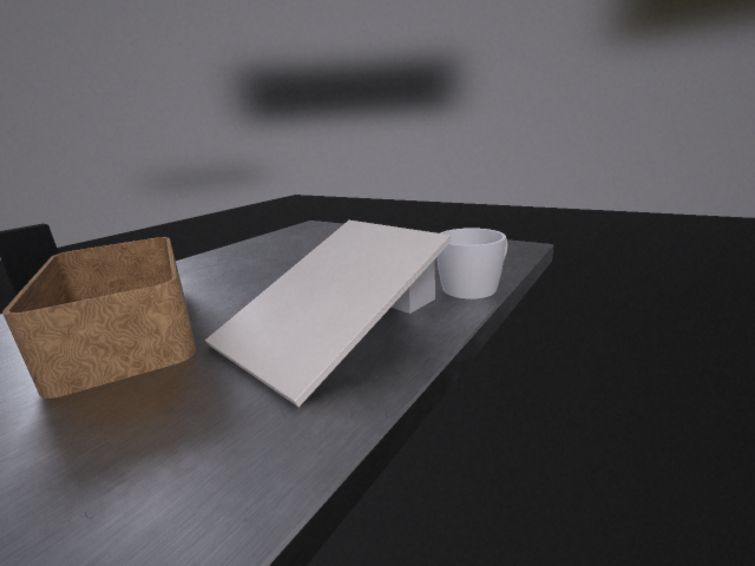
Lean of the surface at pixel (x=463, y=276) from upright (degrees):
7
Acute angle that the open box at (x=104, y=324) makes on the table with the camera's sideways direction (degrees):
62
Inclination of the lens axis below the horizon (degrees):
21
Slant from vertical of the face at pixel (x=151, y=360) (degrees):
0
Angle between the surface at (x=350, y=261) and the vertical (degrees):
69
